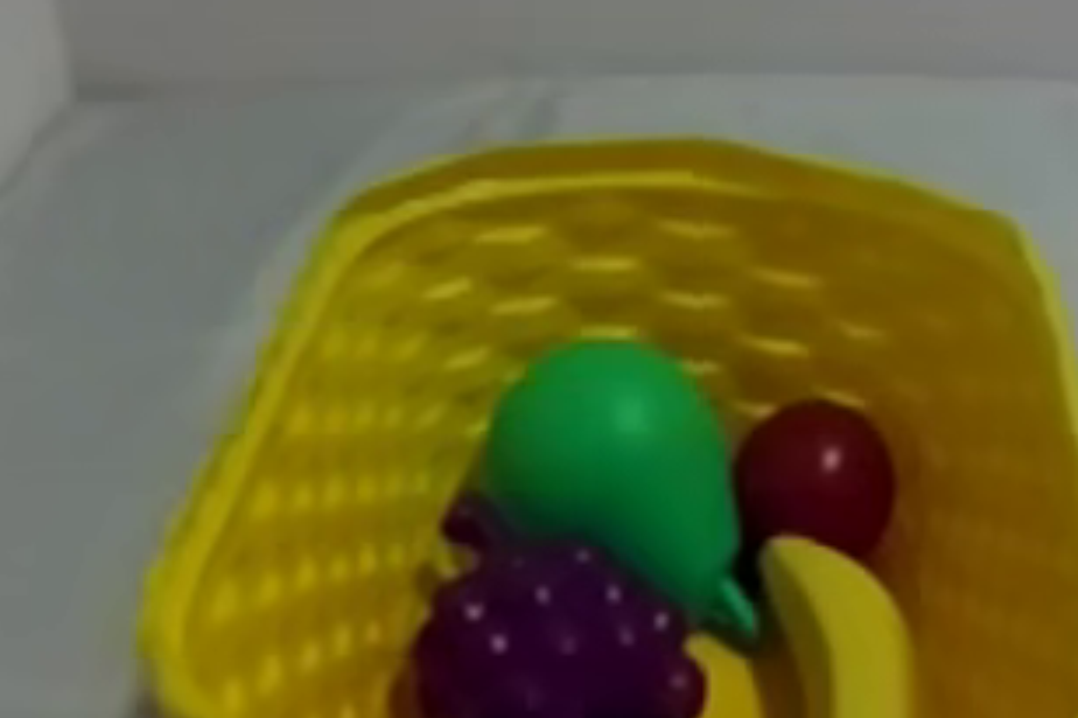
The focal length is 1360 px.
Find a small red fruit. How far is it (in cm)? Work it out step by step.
Position in the image: (817, 474)
Edge pixels: (736, 479), (894, 479)
Span in the image = 894 - 736 = 158 px
Actual span: about 4.6 cm
Depth = focal length * actual span / span in the image = 1360 * 4.6 / 158 = 39.6 cm
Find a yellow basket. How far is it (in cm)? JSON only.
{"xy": [306, 464], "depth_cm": 33.9}
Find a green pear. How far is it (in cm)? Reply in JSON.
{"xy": [614, 457], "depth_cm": 36.5}
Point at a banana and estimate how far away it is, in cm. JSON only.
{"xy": [848, 681], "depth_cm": 32.6}
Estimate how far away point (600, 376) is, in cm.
37.2
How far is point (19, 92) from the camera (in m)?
0.682
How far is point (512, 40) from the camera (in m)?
0.709
